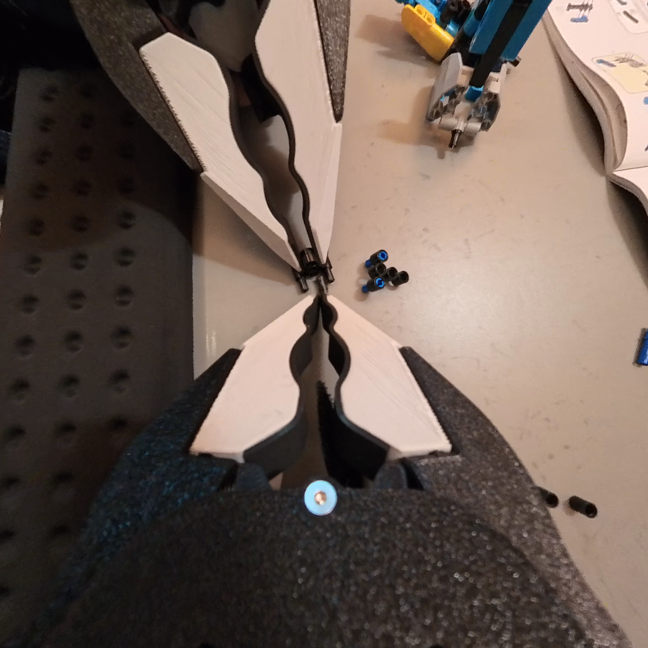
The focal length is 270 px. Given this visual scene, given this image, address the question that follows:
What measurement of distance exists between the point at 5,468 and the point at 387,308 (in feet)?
0.662

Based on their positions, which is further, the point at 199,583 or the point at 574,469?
the point at 574,469

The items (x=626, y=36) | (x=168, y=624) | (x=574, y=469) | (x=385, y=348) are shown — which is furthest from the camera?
(x=626, y=36)

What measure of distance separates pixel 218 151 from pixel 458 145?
0.524 ft

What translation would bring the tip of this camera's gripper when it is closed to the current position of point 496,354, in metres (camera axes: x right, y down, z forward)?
(0.102, 0.033, 0.007)

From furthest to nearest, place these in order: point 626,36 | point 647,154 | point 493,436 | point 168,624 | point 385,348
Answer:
point 626,36, point 647,154, point 385,348, point 493,436, point 168,624

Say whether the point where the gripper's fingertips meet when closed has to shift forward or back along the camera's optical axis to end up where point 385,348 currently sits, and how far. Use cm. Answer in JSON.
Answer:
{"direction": "back", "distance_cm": 5.8}

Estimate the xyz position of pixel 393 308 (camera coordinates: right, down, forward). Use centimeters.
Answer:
(4.2, -0.9, 16.3)

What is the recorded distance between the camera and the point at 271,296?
0.534ft

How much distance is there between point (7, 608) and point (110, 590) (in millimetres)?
146

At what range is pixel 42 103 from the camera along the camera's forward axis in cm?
15.9

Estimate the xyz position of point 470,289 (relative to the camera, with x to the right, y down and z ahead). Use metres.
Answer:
(0.090, -0.021, 0.166)

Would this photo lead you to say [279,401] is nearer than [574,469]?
Yes

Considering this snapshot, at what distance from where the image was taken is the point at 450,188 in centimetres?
17.9

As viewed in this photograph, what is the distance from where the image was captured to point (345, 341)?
9.9cm

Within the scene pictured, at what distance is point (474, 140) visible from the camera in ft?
0.608

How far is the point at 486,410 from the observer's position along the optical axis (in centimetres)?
15.3

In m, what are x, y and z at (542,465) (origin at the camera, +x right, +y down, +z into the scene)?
(0.119, 0.077, 0.148)

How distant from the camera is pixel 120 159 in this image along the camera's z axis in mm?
155

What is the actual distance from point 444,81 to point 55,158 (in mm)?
231

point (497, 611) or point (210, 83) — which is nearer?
point (497, 611)

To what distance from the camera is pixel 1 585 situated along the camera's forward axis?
0.115m

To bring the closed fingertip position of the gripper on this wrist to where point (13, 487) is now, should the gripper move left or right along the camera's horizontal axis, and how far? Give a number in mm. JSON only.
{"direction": "left", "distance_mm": 139}

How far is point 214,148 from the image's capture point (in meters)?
0.113

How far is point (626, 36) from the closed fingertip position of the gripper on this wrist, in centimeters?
29.2

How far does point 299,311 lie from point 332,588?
0.289 feet

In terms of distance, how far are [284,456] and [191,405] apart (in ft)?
0.095
